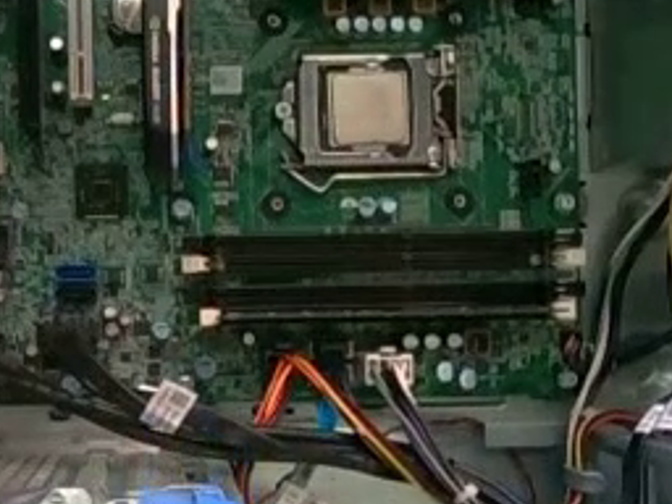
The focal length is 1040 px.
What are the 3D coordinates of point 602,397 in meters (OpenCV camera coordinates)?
(0.108, 0.061, 0.452)

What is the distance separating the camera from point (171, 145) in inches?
13.91

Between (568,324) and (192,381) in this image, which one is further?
(568,324)

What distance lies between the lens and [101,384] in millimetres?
351

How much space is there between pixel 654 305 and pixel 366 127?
0.143m

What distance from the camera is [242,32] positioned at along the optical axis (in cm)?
43.0

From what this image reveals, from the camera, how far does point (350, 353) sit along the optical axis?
420 millimetres

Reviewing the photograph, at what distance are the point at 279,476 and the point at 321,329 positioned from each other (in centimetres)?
6.7

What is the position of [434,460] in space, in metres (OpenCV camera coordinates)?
(0.034, 0.075, 0.378)

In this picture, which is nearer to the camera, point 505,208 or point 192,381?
point 192,381

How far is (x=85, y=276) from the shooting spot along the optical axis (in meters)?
0.405

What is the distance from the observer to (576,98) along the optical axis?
45.6 centimetres

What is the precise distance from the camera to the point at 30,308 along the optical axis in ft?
1.327

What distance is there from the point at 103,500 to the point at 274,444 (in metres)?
0.083

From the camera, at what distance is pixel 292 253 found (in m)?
0.422

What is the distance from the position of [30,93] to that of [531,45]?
0.206 metres

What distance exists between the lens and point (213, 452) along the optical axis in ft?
1.196

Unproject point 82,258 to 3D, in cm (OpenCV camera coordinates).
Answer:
(-10.2, 0.2, 41.0)

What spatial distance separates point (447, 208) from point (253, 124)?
0.086 m

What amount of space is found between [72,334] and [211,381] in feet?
0.233
